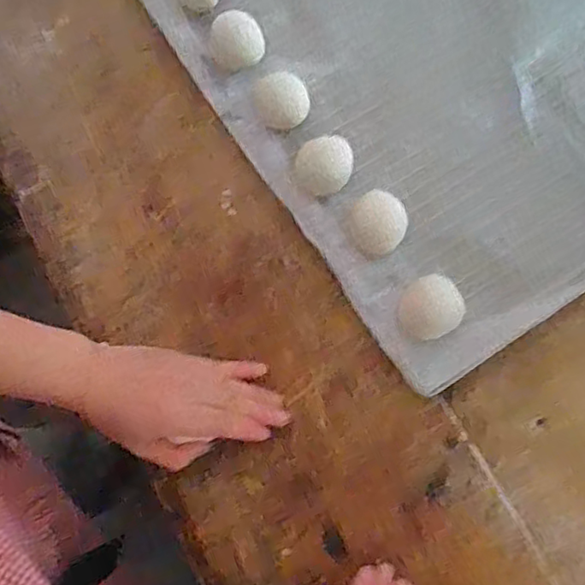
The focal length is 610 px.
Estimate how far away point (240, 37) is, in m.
0.492
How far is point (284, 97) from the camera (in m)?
0.486
